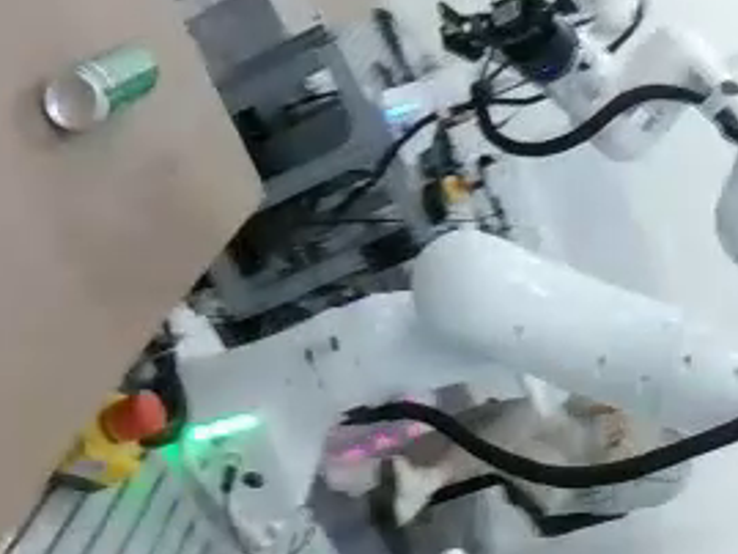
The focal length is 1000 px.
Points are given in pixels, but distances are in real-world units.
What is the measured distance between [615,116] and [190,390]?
1.845 ft

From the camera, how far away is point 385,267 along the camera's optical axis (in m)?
2.89

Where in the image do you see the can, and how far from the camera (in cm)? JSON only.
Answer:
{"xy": [105, 86], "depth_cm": 74.2}

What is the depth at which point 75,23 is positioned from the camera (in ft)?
2.74

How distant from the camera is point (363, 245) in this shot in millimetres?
2831

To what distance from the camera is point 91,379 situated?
0.66m

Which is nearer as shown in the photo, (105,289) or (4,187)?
(4,187)

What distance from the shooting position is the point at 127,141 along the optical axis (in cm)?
85.2

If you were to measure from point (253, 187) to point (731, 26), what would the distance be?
11.633 feet

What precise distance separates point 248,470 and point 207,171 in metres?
0.31

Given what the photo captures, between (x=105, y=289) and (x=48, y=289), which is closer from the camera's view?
(x=48, y=289)

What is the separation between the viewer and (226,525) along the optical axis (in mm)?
998

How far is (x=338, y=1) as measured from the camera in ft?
8.85

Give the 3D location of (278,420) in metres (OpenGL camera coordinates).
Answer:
(-0.092, -0.143, -0.985)

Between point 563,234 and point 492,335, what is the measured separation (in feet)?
5.83

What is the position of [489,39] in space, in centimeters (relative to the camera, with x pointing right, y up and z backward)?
(12.9, 26.0, -105.8)

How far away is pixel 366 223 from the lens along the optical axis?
9.255ft
